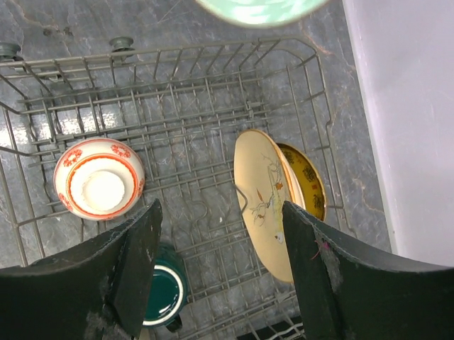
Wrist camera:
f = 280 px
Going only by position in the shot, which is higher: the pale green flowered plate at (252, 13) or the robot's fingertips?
the pale green flowered plate at (252, 13)
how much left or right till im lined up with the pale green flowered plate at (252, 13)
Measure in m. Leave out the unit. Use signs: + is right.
+0.030
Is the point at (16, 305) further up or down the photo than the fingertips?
down
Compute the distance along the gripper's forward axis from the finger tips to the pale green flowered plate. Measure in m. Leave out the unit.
0.213
